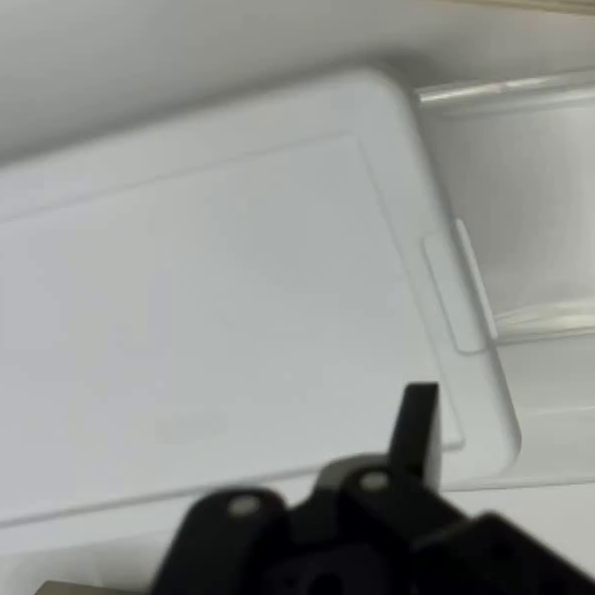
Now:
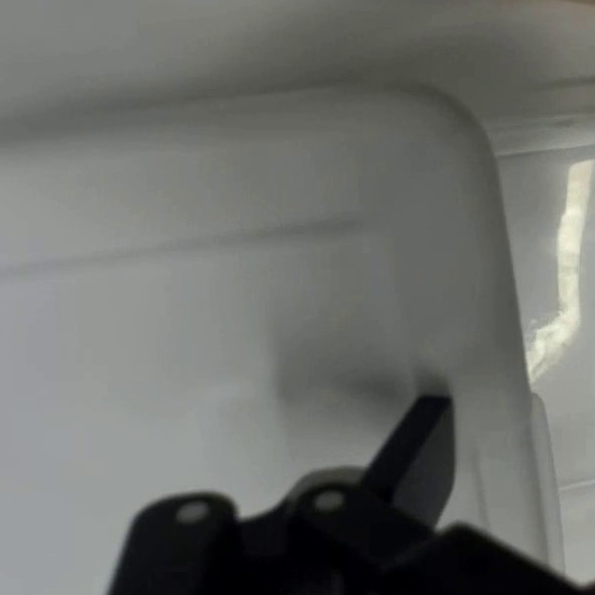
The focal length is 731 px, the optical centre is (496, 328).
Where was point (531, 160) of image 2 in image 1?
[572, 107]
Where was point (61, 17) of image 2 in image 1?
[299, 25]
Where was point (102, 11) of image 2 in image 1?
[320, 21]
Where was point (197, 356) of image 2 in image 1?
[352, 209]
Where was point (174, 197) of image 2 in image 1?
[343, 134]
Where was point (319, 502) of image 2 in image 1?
on the gripper
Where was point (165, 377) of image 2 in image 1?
[339, 218]
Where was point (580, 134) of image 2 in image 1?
out of view
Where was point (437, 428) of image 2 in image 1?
on the gripper
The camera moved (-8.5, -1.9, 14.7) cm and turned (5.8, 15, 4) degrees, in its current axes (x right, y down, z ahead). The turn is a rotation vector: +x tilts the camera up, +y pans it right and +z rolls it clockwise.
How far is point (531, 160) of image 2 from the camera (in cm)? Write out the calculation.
Match in image 1: (572, 107)
Lens distortion: small
Without the rotation = (572, 107) rotated by (-5.8, -15, -4) degrees = (367, 186)
Parallax in x = 367 − 531 = -164 px
Pixels from centre = 367 − 496 = -129 px
Depth = (focal length × move right − pixels from centre × move ahead) / parallax = (731 × (-8.5) − (-129) × 14.7) / (-164) = (-6213.5 − (-1896.3)) / (-164) = -4317.2 / (-164) = 26.3 cm
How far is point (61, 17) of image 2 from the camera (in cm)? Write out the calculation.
Match in image 1: (299, 25)
Lens distortion: small
Without the rotation = (299, 25) rotated by (-5.8, -15, -4) degrees = (64, 102)
Parallax in y = 102 − 17 = 85 px
Pixels from centre = 102 − 328 = -226 px
Depth = (focal length × move down − pixels from centre × move ahead) / parallax = (731 × (-1.9) − (-226) × 14.7) / 85 = (-1388.9 − (-3322.2)) / 85 = 1933.3 / 85 = 22.7 cm
